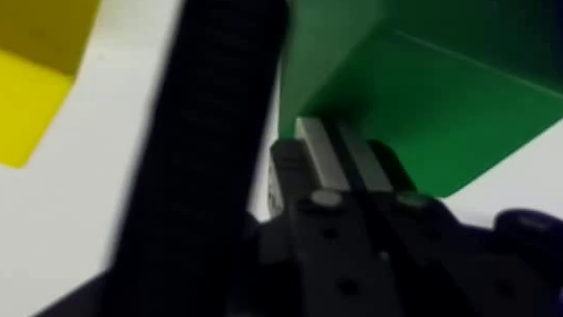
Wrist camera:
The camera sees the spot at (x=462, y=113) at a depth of 6 inches.
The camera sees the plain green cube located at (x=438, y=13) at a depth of 6 inches.
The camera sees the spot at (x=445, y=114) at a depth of 7 inches.
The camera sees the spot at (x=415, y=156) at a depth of 7 inches.
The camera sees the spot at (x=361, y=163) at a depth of 6 inches.
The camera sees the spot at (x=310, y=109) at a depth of 7 inches.
